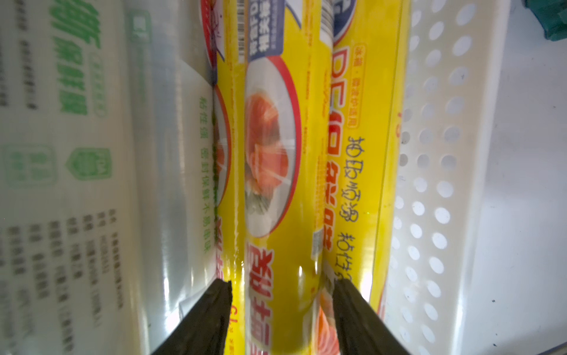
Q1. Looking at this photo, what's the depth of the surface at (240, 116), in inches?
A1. about 4.2 in

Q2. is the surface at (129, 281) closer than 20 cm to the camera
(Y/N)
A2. Y

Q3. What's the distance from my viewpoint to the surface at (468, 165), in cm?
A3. about 10.9 cm

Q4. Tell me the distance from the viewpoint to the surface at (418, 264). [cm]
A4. about 13.7 cm

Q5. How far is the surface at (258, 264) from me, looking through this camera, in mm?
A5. about 84 mm

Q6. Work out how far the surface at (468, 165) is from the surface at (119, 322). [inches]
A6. about 6.9 in

